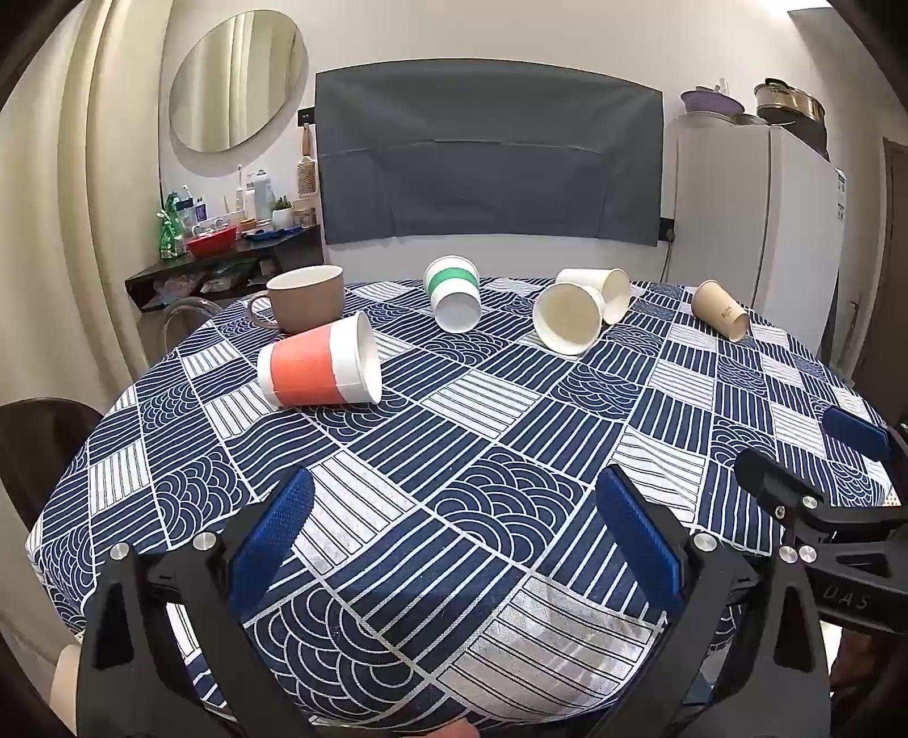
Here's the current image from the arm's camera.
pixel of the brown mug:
(304, 307)
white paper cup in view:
Yep
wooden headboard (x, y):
No wooden headboard in this image
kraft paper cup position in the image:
(721, 311)
